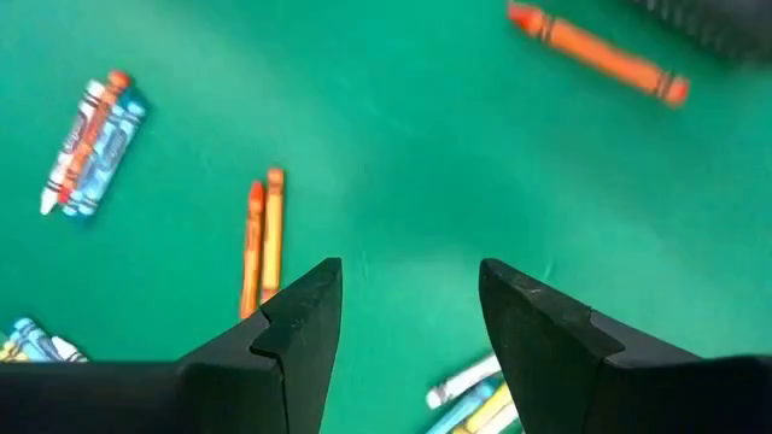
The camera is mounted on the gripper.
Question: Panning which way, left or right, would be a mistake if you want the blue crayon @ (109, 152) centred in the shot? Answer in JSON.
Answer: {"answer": "right"}

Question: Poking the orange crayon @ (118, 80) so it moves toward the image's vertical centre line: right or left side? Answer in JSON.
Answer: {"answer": "left"}

